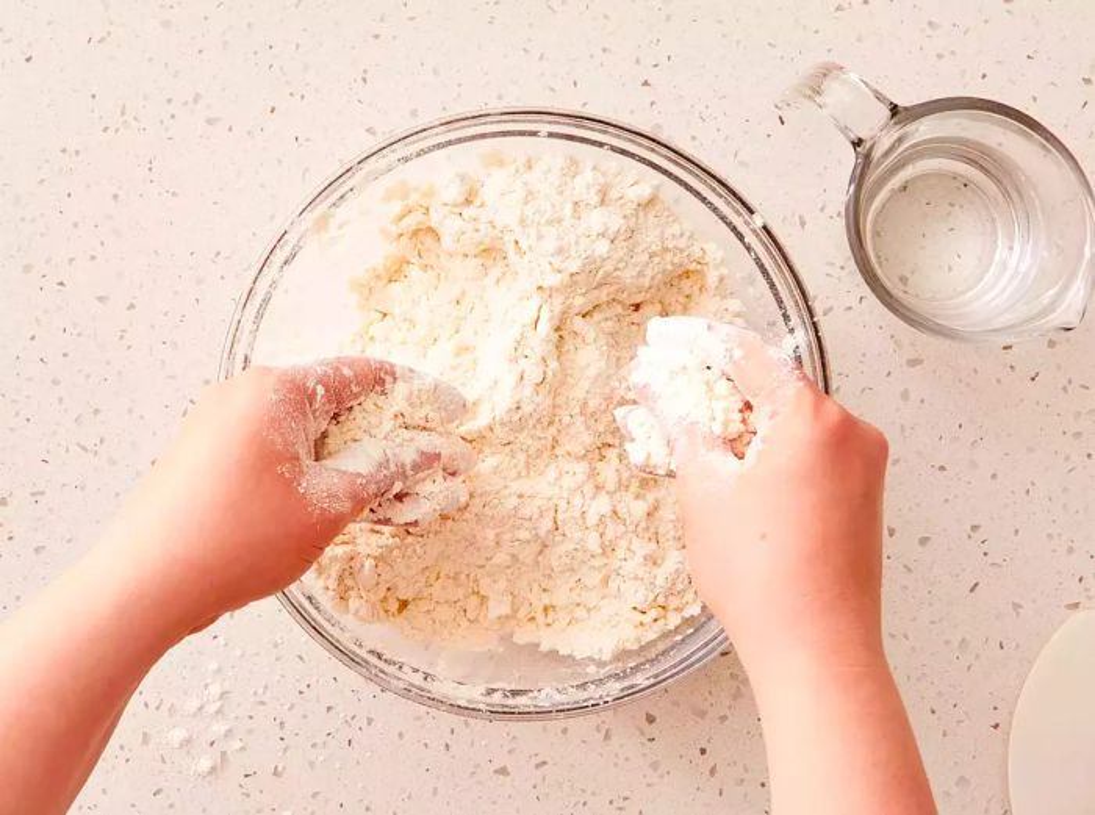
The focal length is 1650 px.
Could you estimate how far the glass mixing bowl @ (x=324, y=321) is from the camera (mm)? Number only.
713
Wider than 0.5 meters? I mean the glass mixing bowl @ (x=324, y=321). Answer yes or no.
no
